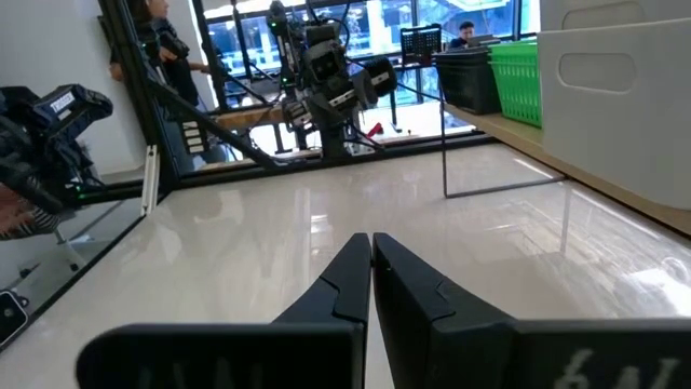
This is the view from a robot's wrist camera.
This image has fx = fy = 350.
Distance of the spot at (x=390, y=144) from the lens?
30.5 in.
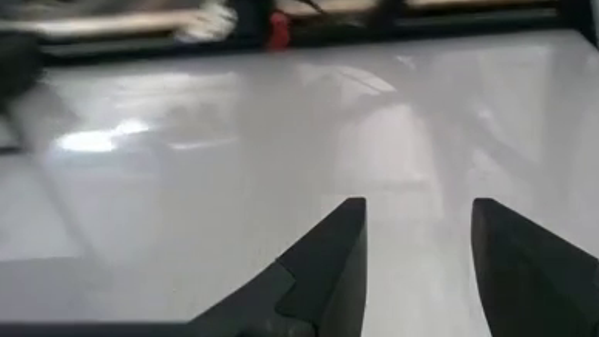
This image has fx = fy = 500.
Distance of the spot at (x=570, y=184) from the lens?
12.1 in.
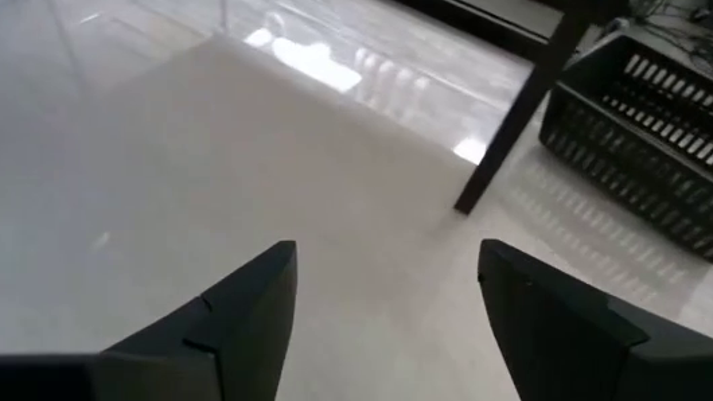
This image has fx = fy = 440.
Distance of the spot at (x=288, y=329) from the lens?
3.8 in.
